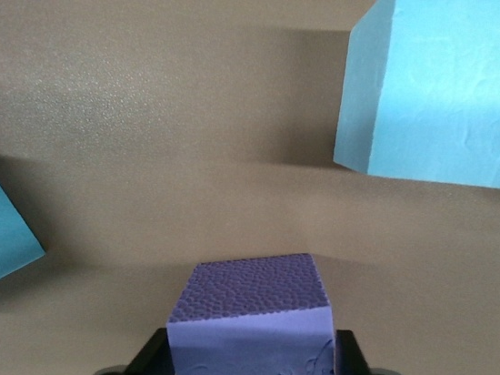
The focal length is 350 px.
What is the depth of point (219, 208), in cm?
17.7
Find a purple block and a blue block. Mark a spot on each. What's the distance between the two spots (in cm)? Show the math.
Purple block: pixel (250, 328), depth: about 12.6 cm
Blue block: pixel (454, 88), depth: about 11.0 cm
Gap in the image plane: about 10.3 cm
Depth gap = 12.6 - 11.0 = 1.6 cm
Distance = sqrt(gap in the image plane^2 + depth gap^2) = sqrt(10.3^2 + 1.6^2) = 10.4 cm
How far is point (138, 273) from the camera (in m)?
0.183
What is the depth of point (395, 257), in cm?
18.6
